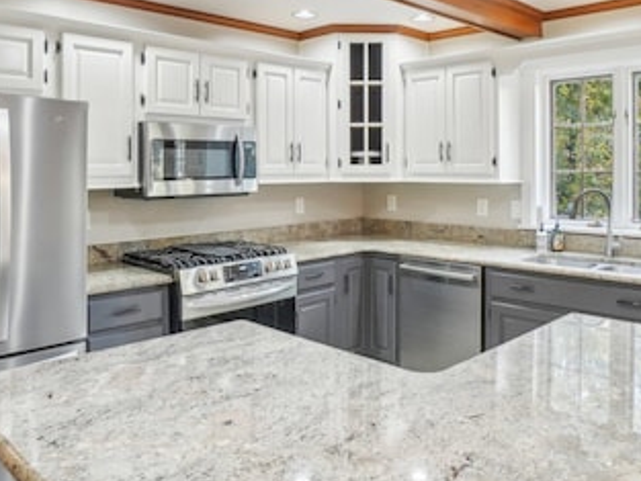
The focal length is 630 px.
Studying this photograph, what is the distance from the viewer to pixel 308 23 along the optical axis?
431 cm

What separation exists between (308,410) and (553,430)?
505 mm

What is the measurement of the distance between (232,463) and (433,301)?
297 cm

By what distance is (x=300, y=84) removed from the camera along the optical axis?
423 cm

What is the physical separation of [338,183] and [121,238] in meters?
1.76

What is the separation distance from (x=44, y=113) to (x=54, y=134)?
95 mm

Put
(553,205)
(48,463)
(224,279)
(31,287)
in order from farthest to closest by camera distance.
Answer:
(553,205), (224,279), (31,287), (48,463)

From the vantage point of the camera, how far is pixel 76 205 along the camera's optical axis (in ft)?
9.20

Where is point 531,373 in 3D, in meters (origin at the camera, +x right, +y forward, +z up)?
(0.54, 1.63, -0.33)

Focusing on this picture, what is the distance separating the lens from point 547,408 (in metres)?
1.40

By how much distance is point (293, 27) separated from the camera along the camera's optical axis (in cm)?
443

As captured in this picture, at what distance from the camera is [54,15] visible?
127 inches

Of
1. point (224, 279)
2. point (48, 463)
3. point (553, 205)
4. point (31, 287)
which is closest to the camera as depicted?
point (48, 463)

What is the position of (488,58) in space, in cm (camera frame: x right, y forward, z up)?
(111, 401, 121)

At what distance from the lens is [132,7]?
145 inches

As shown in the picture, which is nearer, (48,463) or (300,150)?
(48,463)

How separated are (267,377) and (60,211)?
158 centimetres

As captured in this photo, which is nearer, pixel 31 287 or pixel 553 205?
pixel 31 287

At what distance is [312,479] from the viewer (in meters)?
1.10

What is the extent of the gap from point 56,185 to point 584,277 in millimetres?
2612

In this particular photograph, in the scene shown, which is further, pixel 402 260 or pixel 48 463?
pixel 402 260

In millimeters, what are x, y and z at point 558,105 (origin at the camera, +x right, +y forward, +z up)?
(1587, 4074, 908)

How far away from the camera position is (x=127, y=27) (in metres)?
3.48
